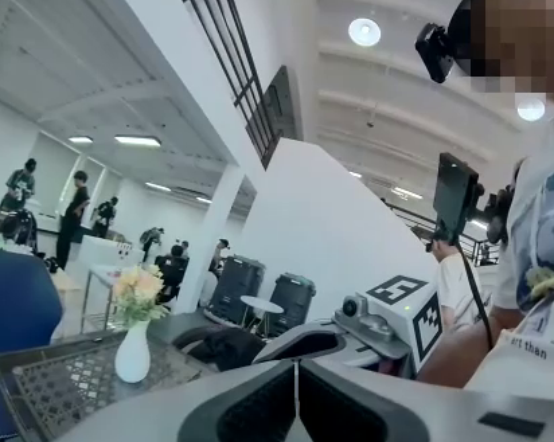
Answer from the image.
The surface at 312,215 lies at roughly three hundred sixty-four centimetres from the camera.
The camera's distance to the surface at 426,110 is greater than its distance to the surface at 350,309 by four hundred seven centimetres.
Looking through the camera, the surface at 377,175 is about seven hundred centimetres away.
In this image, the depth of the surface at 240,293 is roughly two hundred seventy-four centimetres.
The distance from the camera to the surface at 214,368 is eighty-five centimetres.
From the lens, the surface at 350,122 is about five hundred eighty-four centimetres away.
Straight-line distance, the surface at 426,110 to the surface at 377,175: three hundred centimetres.
